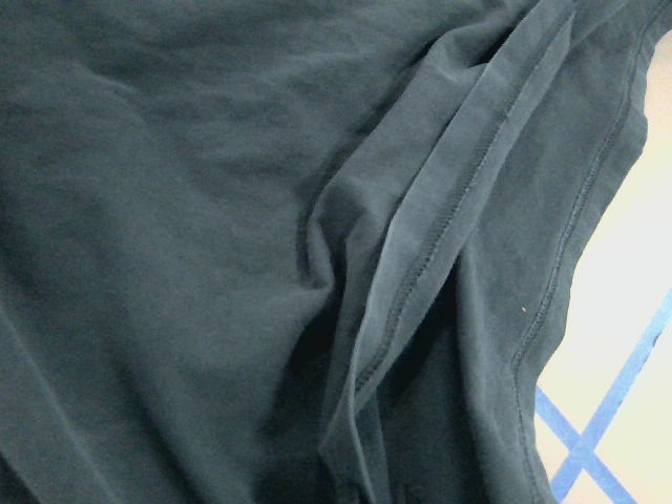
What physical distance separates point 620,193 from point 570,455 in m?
0.15

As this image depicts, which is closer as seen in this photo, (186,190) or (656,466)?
(186,190)

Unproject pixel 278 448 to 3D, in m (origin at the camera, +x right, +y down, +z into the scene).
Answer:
(-0.021, 0.071, 0.173)

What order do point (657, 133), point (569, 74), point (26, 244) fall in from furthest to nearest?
point (657, 133) > point (569, 74) > point (26, 244)

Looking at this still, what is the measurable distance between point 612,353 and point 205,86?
239 millimetres

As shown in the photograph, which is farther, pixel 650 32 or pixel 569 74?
pixel 650 32

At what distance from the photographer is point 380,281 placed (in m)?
0.18

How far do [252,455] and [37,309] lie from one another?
8.9 cm

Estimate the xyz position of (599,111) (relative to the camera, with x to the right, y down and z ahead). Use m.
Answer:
(0.154, -0.082, 0.286)

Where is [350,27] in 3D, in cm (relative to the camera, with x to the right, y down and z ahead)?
(0.6, -11.0, 23.9)

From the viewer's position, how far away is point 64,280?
165mm

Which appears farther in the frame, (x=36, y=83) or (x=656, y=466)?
(x=656, y=466)

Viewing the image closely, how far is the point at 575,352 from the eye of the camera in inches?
9.60

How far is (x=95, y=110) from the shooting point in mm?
187

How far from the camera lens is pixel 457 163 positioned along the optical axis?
22.0 cm

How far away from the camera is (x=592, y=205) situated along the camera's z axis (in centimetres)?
26.5

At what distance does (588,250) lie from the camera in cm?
26.5

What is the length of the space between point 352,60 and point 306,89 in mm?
29

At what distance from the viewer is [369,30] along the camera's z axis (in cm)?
24.0

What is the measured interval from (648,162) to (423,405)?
0.23 meters

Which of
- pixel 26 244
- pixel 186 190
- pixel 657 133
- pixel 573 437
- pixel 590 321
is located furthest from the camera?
pixel 657 133

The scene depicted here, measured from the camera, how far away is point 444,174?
216 mm

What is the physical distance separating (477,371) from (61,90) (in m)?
0.19
